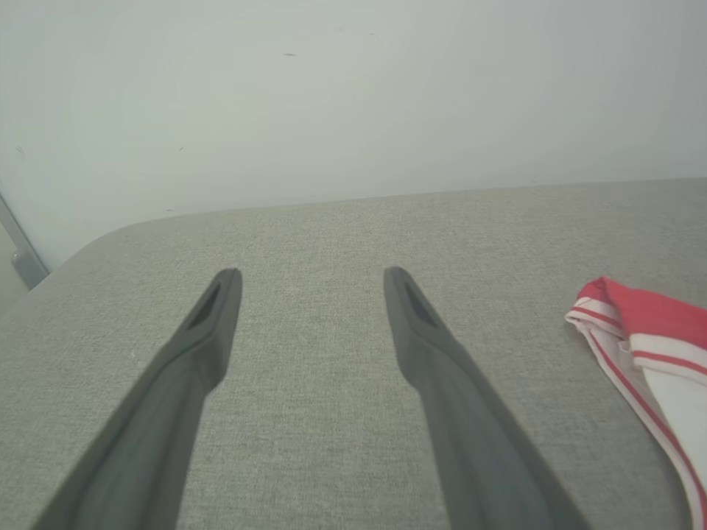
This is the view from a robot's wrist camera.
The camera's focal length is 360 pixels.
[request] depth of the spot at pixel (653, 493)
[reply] Estimated at 16.5 cm.
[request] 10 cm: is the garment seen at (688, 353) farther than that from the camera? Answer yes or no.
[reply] yes
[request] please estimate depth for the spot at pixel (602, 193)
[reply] Around 40.4 cm.
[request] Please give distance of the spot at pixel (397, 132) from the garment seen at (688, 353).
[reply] It comes to 46.9 cm.
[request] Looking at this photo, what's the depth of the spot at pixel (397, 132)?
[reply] Roughly 56.6 cm from the viewpoint.
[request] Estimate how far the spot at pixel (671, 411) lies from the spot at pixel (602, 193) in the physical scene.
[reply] It comes to 29.8 cm.
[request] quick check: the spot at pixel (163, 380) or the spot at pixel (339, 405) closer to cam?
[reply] the spot at pixel (163, 380)
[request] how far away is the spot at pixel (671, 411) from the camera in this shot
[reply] It's about 17.7 cm away.
